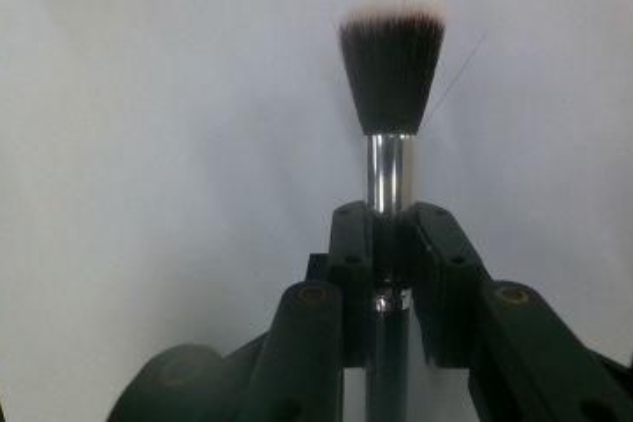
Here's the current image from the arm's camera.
Operator: How far is the silver ferrule at <389, 145> from where the picture was taken, in inches? Format: JSON
Robot: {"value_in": 3.6}
Operator: Need the silver ferrule at <389, 145>'s length. (in inches) Format: JSON
Robot: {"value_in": 0.8}
Operator: Hey, how wide's the silver ferrule at <389, 145>, in inches? Format: JSON
Robot: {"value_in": 0.4}
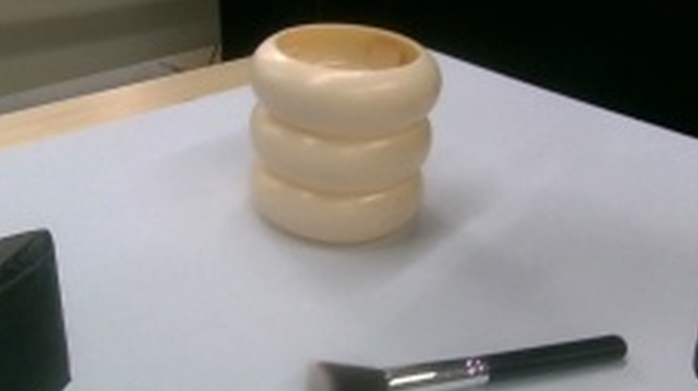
Operator: How far is the cream ribbed wooden cup at <342, 78> from where the picture was taken, in inches? Format: JSON
Robot: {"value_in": 12.5}
Operator: Hey, how wide's the cream ribbed wooden cup at <342, 78>, in inches? Format: JSON
Robot: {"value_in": 3.7}
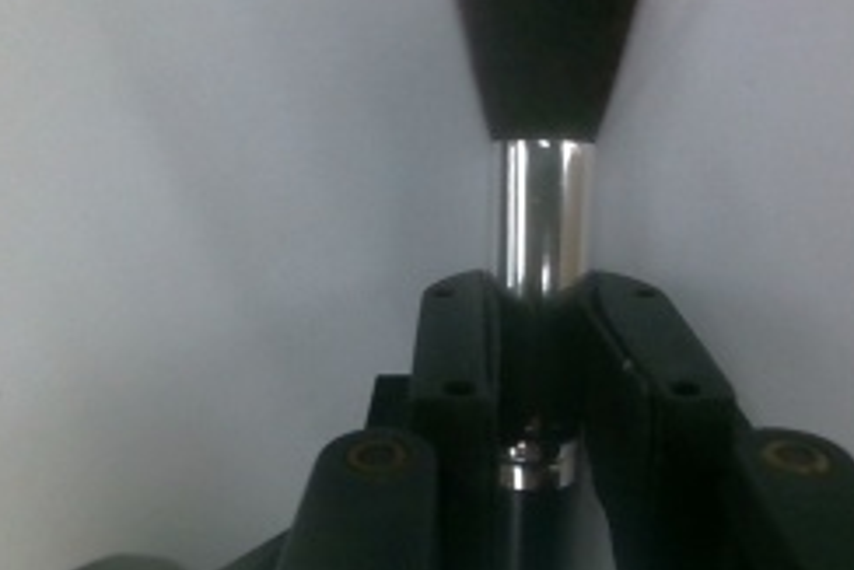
Operator: How far is the silver ferrule at <540, 162> from where the picture was taken, in inches? Format: JSON
Robot: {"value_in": 3.3}
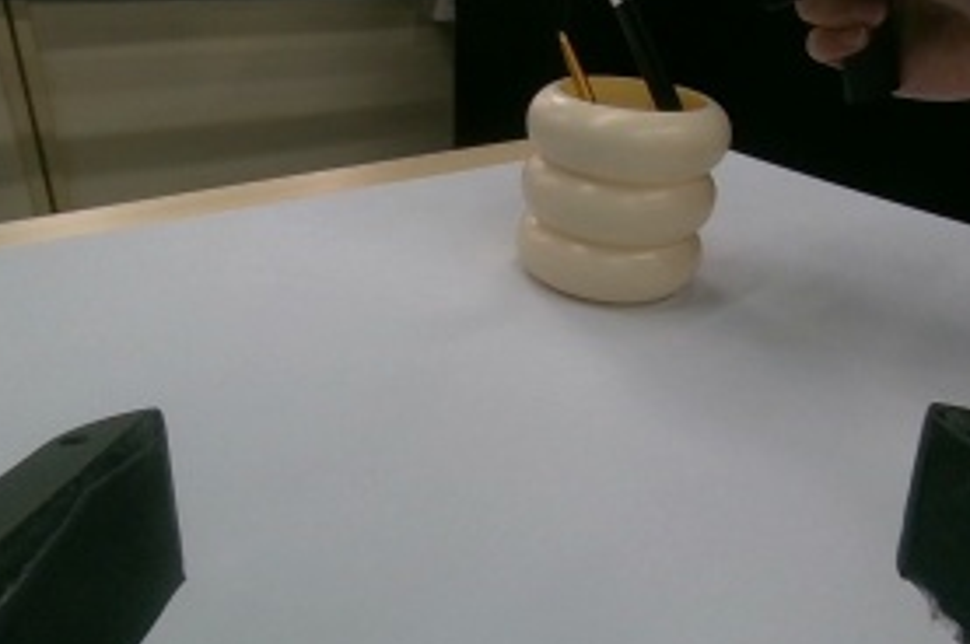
Operator: How far is the cream ribbed cup at <618, 183> from where the picture was taken, in inches? Format: JSON
Robot: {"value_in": 14.3}
